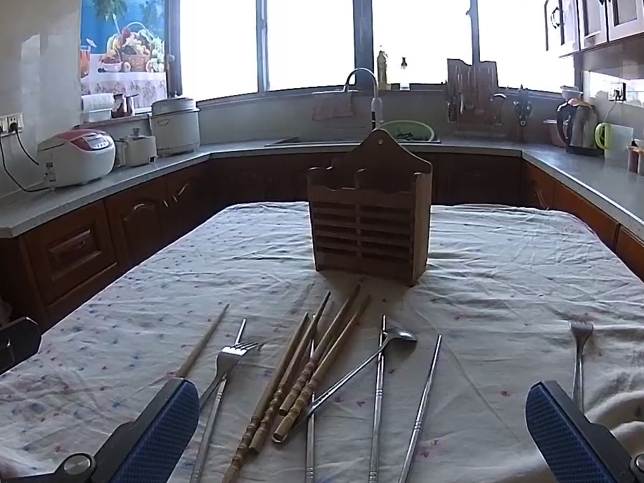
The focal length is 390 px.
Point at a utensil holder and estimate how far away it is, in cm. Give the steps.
Pixel: (368, 219)
Endpoints: (307, 196), (431, 202)
Span in pixels = sqrt((431 - 307)^2 + (202 - 196)^2) = 124 px
Physical span ≈ 15.9 cm
Depth = focal length * physical span / span in pixels = 390 * 15.9 / 124 = 50.0 cm
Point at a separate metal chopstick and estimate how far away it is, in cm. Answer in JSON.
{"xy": [414, 435], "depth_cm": 25.8}
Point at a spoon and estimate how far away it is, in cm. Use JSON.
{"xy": [397, 336], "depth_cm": 37.2}
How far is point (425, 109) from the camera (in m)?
1.982
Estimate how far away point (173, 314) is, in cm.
42.7
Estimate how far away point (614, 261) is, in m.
0.529
